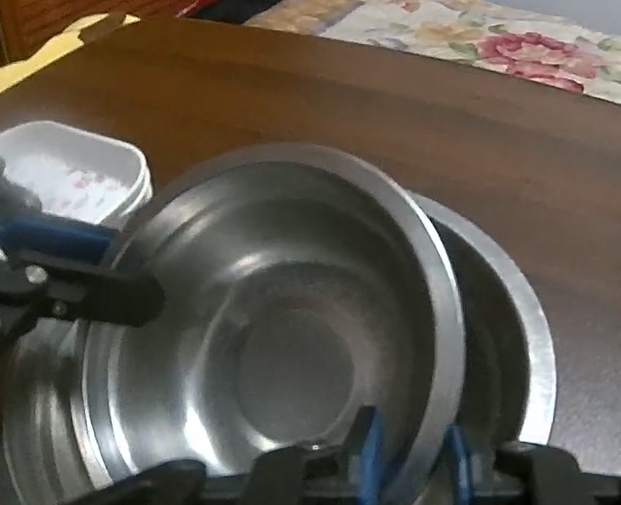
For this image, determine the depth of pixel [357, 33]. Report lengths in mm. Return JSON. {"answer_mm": 1206}
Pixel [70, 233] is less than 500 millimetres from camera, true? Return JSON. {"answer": true}
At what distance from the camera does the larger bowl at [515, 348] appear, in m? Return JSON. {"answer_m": 0.153}
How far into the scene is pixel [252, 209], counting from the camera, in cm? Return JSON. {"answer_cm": 18.4}
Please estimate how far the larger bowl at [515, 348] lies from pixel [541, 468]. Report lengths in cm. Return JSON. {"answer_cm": 6.9}
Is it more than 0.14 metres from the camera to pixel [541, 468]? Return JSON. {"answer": false}
